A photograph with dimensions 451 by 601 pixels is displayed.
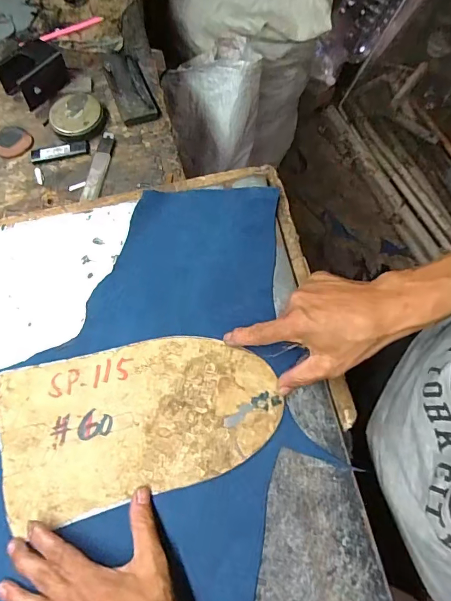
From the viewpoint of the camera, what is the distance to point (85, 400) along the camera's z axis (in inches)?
16.70

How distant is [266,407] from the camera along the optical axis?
0.434 m

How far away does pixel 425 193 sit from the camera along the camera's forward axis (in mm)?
1545

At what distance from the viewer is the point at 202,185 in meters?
0.508

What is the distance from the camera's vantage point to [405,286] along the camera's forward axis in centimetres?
38.3

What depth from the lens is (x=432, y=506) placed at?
1.199ft

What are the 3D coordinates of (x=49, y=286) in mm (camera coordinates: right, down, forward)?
(-207, -18, 462)

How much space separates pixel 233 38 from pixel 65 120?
537 mm

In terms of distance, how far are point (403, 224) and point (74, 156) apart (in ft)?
4.364

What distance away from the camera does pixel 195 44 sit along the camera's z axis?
0.981 metres

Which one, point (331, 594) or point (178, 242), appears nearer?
point (331, 594)

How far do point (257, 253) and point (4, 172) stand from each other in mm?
372

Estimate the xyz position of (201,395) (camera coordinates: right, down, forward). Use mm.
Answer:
(-28, 95, 434)

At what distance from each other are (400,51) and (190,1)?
0.970 meters

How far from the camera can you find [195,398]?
1.418 feet

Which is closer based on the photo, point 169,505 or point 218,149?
point 169,505

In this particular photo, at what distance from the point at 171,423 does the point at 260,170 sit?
31.7 cm

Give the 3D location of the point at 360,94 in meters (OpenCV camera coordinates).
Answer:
(0.516, -0.809, 1.621)

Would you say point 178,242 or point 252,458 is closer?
point 252,458

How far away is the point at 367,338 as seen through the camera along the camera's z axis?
1.248ft

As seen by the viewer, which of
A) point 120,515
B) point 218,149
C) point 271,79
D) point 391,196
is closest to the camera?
point 120,515

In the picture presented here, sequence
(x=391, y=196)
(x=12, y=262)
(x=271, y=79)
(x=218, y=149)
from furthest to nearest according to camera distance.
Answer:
1. (x=391, y=196)
2. (x=271, y=79)
3. (x=218, y=149)
4. (x=12, y=262)

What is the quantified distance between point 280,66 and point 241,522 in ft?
3.387
